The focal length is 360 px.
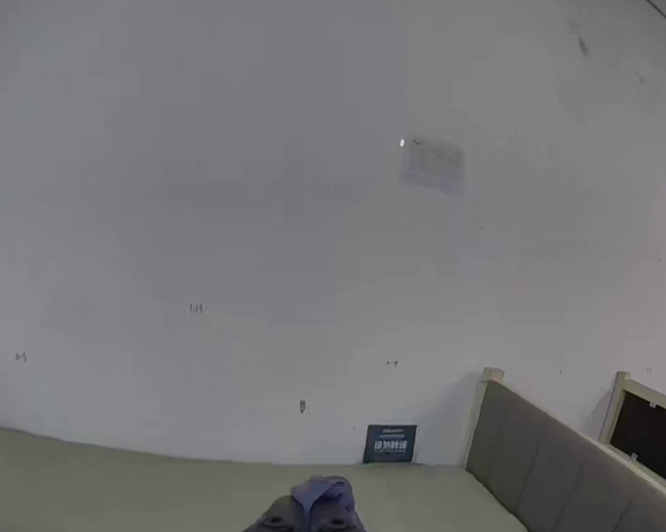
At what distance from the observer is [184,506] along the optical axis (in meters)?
0.71

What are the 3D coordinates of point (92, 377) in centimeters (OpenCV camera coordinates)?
(-76.0, 31.9, 93.7)

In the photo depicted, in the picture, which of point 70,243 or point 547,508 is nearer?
point 547,508

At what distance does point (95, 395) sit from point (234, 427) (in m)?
0.47

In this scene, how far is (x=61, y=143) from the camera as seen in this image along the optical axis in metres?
0.92

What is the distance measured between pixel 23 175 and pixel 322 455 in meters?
1.37

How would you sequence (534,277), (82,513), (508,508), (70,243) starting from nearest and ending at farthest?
(82,513), (508,508), (70,243), (534,277)

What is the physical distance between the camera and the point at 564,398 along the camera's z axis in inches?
48.98

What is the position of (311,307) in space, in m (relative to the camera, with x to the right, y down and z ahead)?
(-0.063, 0.120, 1.060)

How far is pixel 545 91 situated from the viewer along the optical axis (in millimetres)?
1203

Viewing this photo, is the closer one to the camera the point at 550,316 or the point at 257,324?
the point at 257,324

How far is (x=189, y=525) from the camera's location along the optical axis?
636 millimetres

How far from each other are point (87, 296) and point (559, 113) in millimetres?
1801

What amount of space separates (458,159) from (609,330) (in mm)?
1001

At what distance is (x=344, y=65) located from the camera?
1067 millimetres

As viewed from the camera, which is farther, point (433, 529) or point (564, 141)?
point (564, 141)

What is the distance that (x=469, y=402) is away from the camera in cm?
115.8

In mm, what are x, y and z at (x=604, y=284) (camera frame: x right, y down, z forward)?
(1143, 20, 1269)

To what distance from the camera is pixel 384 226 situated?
109.7 cm

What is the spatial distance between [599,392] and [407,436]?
97.8 centimetres

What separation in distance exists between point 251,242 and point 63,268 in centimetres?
60.5

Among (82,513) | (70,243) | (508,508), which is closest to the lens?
(82,513)

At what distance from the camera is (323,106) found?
1.06 meters
